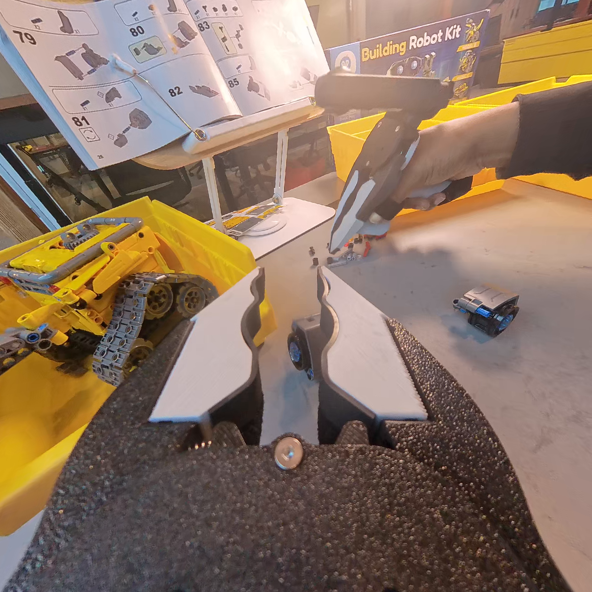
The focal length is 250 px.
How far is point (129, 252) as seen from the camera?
214 mm

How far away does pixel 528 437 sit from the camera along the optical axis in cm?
15.5

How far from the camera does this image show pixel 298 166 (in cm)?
210.9

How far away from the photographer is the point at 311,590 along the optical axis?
3.6 centimetres

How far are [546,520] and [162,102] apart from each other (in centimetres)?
43.2

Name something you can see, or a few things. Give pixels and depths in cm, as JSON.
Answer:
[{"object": "yellow bin", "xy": [205, 240], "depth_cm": 25.1}, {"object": "grey-blue sub-assembly", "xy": [487, 309], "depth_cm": 19.6}, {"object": "yellow tracked vehicle", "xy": [96, 288], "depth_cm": 18.8}, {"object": "box", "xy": [410, 51], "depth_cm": 49.6}, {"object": "small grey wheeled block", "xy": [301, 341], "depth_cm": 19.3}]

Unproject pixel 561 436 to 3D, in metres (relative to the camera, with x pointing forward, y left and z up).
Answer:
(0.153, -0.163, -0.086)

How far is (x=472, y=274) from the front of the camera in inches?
10.61

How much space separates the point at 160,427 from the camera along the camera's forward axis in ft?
0.20

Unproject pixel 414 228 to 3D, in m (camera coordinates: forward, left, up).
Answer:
(0.362, -0.173, 0.099)

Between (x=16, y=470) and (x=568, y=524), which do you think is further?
(x=16, y=470)

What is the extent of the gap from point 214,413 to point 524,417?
0.671ft

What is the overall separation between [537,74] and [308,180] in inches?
57.16

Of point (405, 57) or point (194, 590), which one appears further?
point (405, 57)

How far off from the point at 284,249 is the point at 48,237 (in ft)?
0.98

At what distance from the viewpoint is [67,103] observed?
21.6 cm

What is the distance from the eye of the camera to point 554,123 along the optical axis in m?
0.23

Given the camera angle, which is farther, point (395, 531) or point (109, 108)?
point (109, 108)
